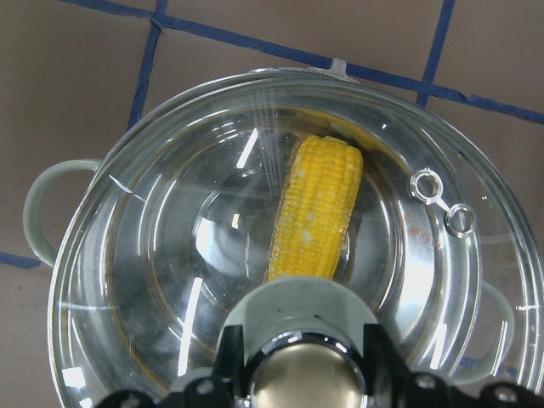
Q1. What's the straight distance from the knob @ x=297, y=387 over to the corn @ x=319, y=205? Report lengths in metres.
A1. About 0.142m

Q2. What's the straight distance from the lid @ x=171, y=256 over to pixel x=282, y=25? Report lengths in metres.
A2. About 0.217m

Q3. What's the straight distance from pixel x=321, y=160 over to pixel x=118, y=192? Report lengths in metres.
A3. About 0.126m

Q4. What's the straight distance from pixel x=29, y=290 over to pixel x=224, y=41? Report lengths in metres.
A4. About 0.285m

Q5. What's the straight distance from pixel x=444, y=95 over to pixel x=157, y=229? Report lengths in metres.
A5. About 0.270m

